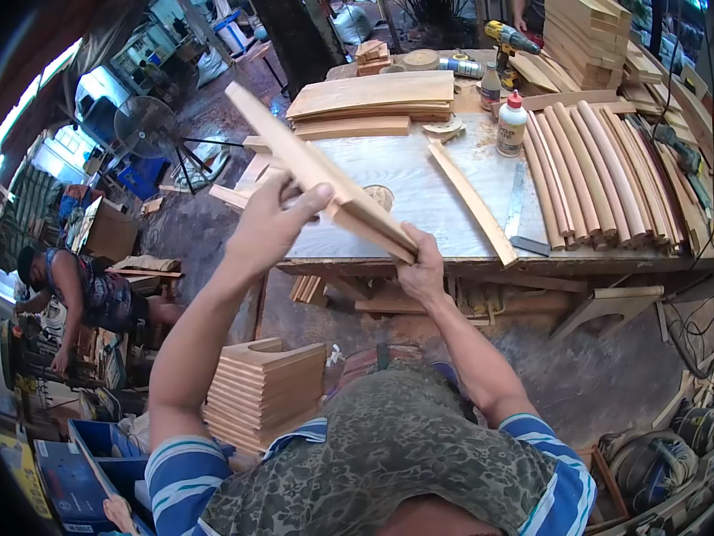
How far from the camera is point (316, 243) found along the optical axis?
70.3 cm

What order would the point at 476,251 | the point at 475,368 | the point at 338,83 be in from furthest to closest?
1. the point at 338,83
2. the point at 476,251
3. the point at 475,368

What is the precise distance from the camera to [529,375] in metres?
1.12

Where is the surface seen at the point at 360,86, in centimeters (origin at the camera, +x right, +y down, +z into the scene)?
(0.1, -56.5, 72.6)

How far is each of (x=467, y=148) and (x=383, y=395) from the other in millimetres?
652

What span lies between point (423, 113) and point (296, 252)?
1.770ft

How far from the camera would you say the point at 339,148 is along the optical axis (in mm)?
804

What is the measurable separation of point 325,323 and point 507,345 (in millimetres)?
1027

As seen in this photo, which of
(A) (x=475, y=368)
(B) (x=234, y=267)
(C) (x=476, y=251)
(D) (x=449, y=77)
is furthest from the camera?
(D) (x=449, y=77)

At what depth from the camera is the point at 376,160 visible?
73.8 centimetres

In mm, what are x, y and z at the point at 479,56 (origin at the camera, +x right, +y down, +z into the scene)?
(481, -865, 789)

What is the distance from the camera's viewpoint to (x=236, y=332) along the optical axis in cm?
190.9

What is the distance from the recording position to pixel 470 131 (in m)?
0.68

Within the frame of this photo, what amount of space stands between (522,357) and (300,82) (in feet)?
9.67

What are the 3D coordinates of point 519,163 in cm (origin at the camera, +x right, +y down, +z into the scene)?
(42.8, -27.8, 60.1)

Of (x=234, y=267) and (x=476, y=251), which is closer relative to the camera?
(x=234, y=267)

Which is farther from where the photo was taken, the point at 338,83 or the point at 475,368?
the point at 338,83

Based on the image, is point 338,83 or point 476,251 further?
point 338,83

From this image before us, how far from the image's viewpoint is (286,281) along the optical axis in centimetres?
175.0

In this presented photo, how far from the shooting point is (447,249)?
1.946 feet

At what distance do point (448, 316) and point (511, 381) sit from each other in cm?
15.6

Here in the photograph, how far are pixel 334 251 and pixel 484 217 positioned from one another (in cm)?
36.7

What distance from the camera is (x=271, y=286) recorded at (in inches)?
69.11
